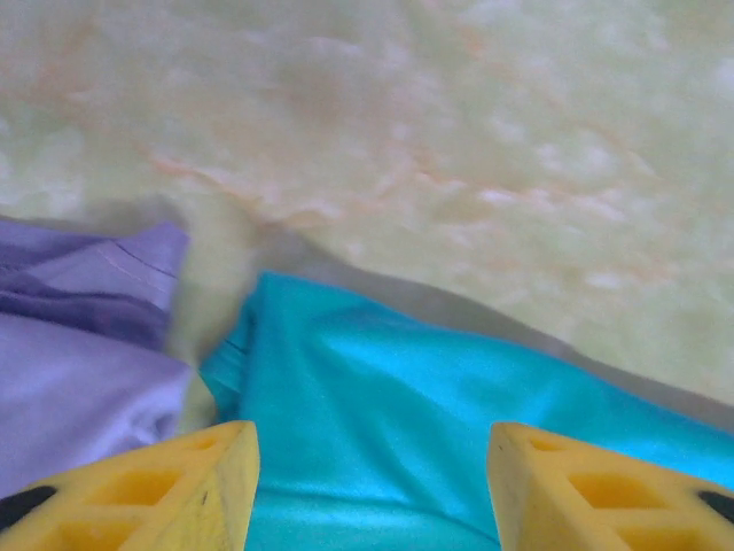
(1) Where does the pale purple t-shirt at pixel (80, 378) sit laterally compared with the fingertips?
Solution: The left/right displacement of the pale purple t-shirt at pixel (80, 378) relative to the tool tip is 8.8cm left.
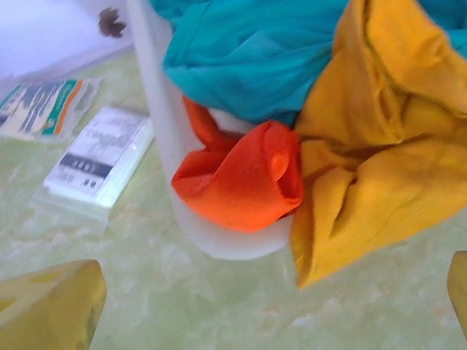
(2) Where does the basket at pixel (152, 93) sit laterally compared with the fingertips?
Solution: The left/right displacement of the basket at pixel (152, 93) relative to the tool tip is 8.0cm left.
